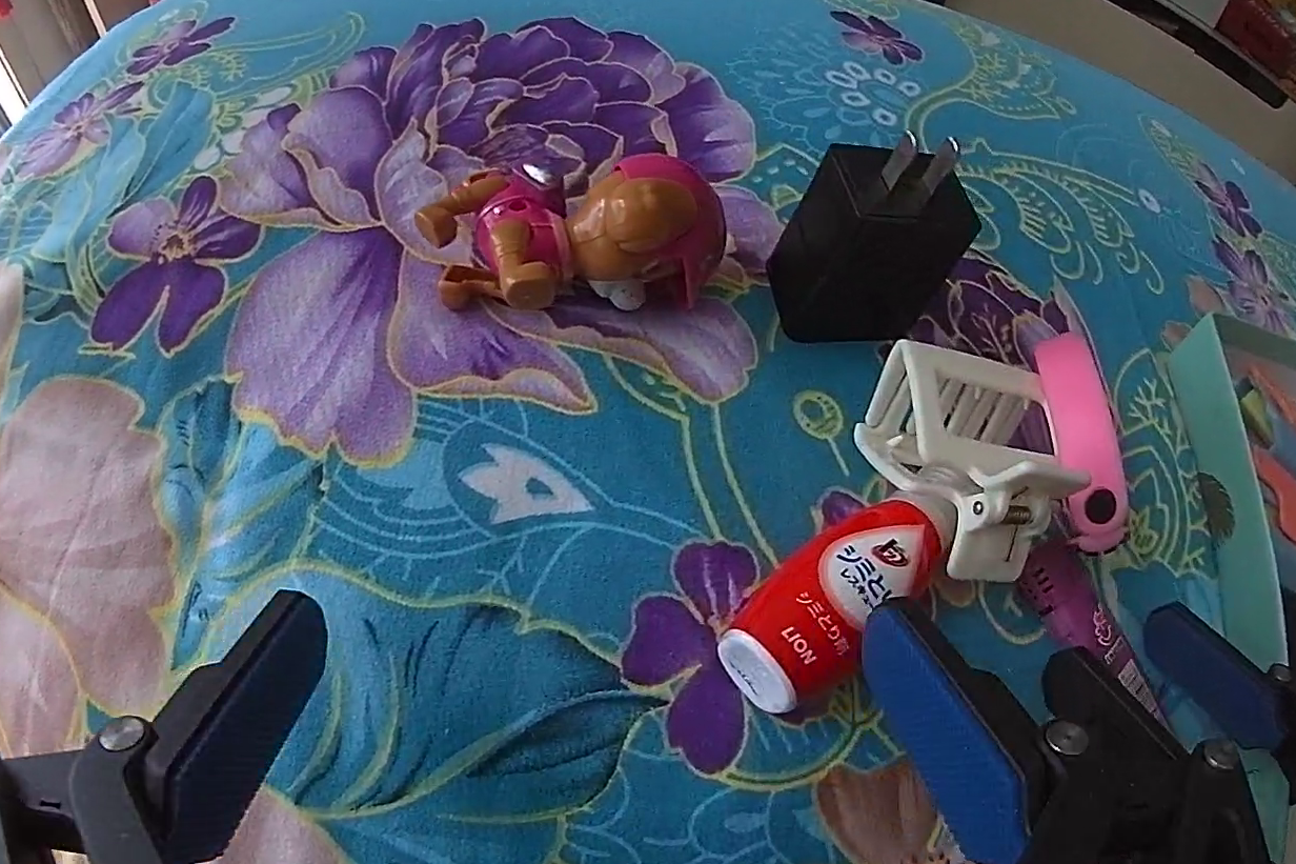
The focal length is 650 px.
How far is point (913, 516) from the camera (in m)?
0.13
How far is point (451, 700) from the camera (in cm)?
12.2
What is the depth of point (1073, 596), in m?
0.13
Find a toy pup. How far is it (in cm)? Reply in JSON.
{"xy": [650, 223], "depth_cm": 14.5}
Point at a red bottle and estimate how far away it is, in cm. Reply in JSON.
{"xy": [790, 646], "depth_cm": 11.1}
